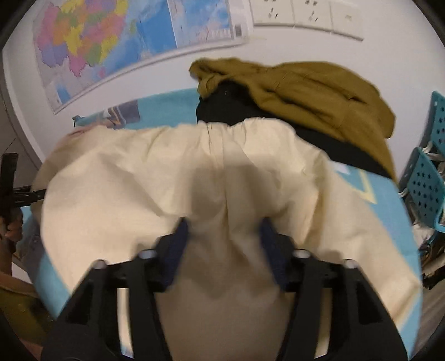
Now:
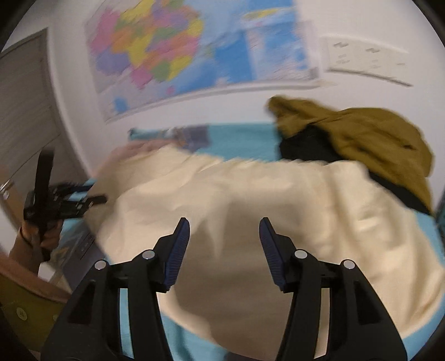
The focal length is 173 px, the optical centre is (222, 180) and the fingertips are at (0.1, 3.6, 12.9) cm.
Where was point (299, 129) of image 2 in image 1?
[215, 87]
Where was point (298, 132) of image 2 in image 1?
[215, 90]
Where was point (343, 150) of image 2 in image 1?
[265, 103]
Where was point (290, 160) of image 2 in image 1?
[206, 122]
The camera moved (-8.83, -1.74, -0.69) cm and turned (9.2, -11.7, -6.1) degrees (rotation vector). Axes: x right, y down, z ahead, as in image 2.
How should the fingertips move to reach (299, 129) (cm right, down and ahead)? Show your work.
Match in image 1: (215, 87)
Lens distortion: too large to triangulate
Depth: about 29.2 cm
Right of the camera: about 14.6 cm
Down from the camera: about -9.6 cm
From the fingertips = (right, down, depth) - fingertips = (14.6, -9.6, 29.2) - (0.1, 3.6, 12.9) = (14.5, -13.2, 16.3) cm
Between the fingers? no
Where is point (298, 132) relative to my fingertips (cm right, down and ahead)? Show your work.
Match in image 1: (215, 90)
Lens distortion: too large to triangulate
Depth: about 29.5 cm
Right of the camera: about 14.5 cm
Down from the camera: about -9.1 cm
From the fingertips = (right, down, depth) - fingertips = (14.5, -9.1, 29.5) - (0.1, 3.6, 12.9) = (14.4, -12.7, 16.6) cm
Between the fingers? no
